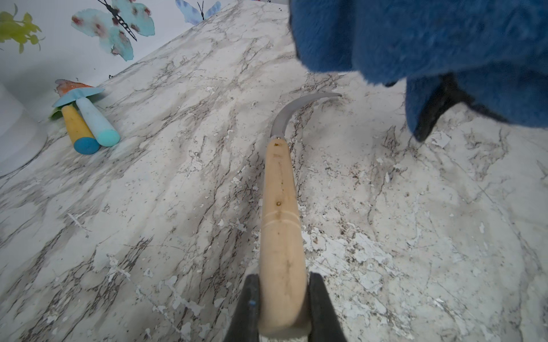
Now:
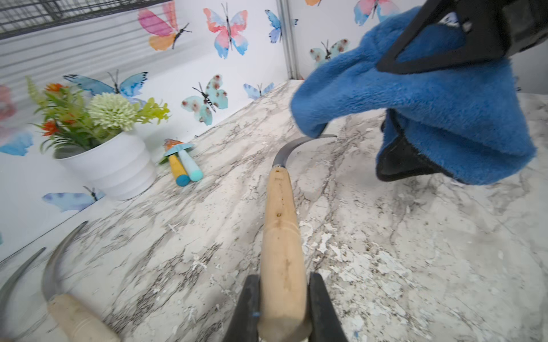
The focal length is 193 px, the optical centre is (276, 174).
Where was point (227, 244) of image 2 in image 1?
[159, 239]
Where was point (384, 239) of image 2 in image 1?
[361, 218]
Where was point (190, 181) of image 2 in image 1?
[100, 147]
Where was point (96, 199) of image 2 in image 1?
out of view
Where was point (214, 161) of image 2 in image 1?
[137, 116]
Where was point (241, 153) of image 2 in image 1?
[177, 103]
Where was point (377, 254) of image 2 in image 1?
[354, 238]
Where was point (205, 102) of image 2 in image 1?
[116, 22]
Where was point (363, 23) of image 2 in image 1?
out of view
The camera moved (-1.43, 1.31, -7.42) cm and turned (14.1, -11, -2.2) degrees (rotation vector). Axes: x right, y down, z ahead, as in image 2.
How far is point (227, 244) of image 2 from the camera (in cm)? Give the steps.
Match in image 1: (159, 239)
Lens distortion: small
With the camera's turn undone = (159, 239) rotated by (-14.1, 11, 2.2) degrees = (192, 284)
Disparity in y = 284 - 244 = 40 px
Pixels from centre = 284 - 174 = 110 px
Depth = (focal length * move down - pixels from centre * move ahead) / disparity = (193 * 1.31 - 110 * (-7.42)) / 40 = (252.83 - (-816.2)) / 40 = 1069.03 / 40 = 26.7 cm
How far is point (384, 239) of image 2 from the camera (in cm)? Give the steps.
Match in image 1: (361, 218)
Lens distortion: small
With the camera's turn undone = (361, 218) rotated by (-14.1, 11, 2.2) degrees = (419, 286)
Disparity in y = 286 - 239 = 47 px
Pixels from centre = 286 - 174 = 112 px
Depth = (focal length * move down - pixels from centre * move ahead) / disparity = (193 * 1.31 - 112 * (-7.42)) / 47 = (252.83 - (-831.04)) / 47 = 1083.87 / 47 = 23.1 cm
